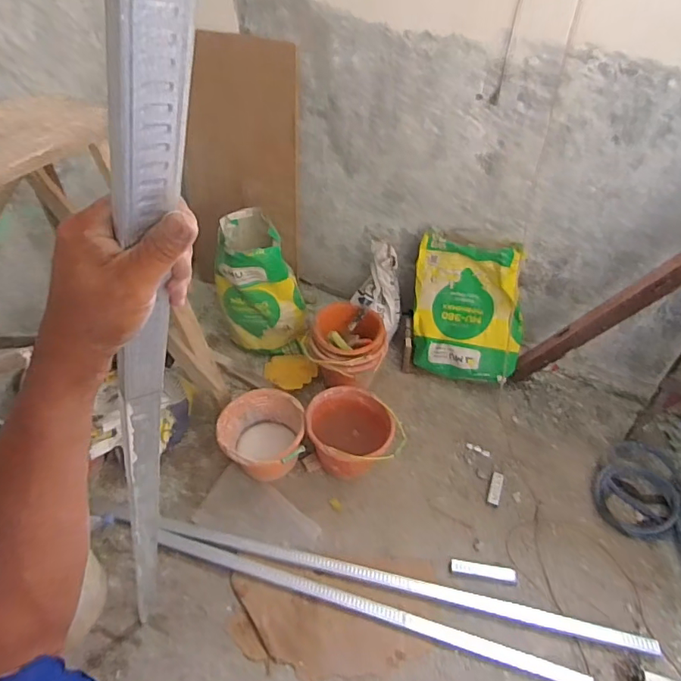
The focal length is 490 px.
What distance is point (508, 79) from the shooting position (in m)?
1.435

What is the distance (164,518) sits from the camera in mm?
1550

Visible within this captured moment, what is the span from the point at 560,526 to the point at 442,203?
1.159 meters

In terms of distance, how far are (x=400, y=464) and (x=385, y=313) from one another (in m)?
0.625

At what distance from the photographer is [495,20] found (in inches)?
53.05

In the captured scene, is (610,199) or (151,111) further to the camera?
(610,199)

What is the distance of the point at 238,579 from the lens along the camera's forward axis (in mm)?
1439

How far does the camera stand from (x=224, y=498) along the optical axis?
1594 mm

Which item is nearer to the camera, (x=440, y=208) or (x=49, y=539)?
(x=49, y=539)

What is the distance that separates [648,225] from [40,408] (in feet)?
5.788

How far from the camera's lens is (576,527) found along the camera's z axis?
5.038 feet

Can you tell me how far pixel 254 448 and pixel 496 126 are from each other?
1.325 m

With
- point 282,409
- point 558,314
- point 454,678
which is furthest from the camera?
point 558,314

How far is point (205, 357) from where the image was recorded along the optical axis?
5.201ft

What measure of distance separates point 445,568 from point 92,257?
141.2cm

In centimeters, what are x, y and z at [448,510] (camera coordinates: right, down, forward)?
(34.5, 53.6, 157.4)

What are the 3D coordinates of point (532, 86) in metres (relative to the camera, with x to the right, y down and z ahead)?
(0.564, -0.747, 1.407)

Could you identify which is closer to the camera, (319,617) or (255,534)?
(319,617)

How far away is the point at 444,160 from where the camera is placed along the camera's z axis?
1695 millimetres

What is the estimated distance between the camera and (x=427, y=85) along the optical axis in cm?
154.6

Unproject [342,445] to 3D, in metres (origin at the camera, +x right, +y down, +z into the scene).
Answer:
(0.006, 0.331, 1.584)

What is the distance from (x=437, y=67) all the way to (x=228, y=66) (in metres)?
0.748

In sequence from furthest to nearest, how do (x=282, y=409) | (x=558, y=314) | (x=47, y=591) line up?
(x=558, y=314)
(x=282, y=409)
(x=47, y=591)
